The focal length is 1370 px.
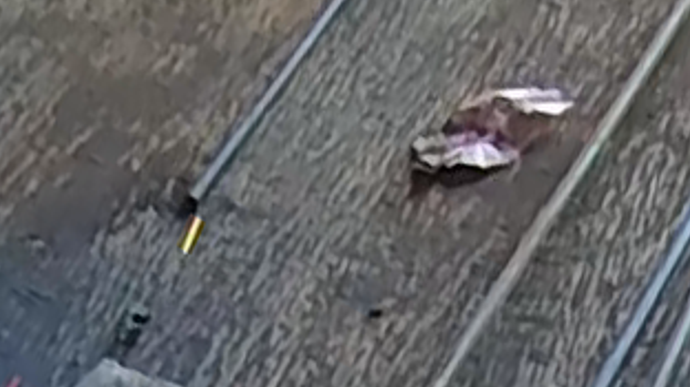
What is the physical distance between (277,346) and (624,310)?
0.795 feet

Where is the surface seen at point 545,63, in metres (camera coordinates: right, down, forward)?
(0.166, -0.108, 1.142)

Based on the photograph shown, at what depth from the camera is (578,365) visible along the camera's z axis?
35.98 inches

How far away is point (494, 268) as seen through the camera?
39.04 inches

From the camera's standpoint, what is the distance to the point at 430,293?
97.6 centimetres

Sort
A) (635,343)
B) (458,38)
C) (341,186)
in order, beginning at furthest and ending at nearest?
(458,38) → (341,186) → (635,343)

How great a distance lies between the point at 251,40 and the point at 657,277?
434mm

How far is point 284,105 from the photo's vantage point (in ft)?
3.774

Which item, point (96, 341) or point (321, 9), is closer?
point (96, 341)

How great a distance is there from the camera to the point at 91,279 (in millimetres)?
1025

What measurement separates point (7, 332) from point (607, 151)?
470 mm

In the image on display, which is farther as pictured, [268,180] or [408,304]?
[268,180]

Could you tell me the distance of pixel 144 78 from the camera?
1197mm

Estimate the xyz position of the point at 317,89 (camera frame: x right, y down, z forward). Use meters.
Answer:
(-0.023, -0.088, 1.168)

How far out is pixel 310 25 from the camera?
123.6 centimetres

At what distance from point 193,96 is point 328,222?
0.206 m

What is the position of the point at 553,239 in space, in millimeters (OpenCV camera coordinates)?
(152, 34, 993)

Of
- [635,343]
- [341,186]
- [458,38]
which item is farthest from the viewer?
[458,38]

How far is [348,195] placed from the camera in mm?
1059

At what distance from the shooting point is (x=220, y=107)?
3.781ft

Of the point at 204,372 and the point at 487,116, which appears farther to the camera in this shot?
the point at 487,116

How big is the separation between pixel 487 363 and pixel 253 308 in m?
0.174

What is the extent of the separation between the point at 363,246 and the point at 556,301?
0.498ft
